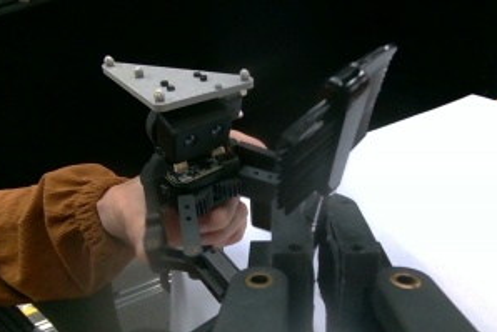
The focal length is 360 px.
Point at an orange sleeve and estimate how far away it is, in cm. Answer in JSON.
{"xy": [22, 247], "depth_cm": 30.7}
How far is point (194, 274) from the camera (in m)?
0.195
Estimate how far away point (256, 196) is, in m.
0.243
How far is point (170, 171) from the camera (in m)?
0.230
